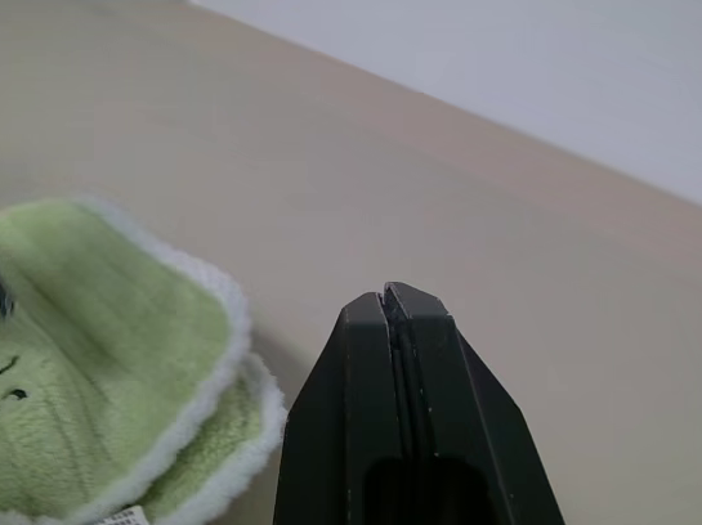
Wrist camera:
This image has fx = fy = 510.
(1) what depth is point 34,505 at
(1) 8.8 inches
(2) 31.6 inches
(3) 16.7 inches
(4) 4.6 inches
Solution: (4) 4.6 inches
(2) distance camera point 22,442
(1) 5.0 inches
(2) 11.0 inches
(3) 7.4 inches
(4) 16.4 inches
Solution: (1) 5.0 inches
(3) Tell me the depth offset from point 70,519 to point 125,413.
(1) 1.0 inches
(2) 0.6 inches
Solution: (1) 1.0 inches
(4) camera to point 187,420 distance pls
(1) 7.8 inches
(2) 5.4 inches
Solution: (2) 5.4 inches
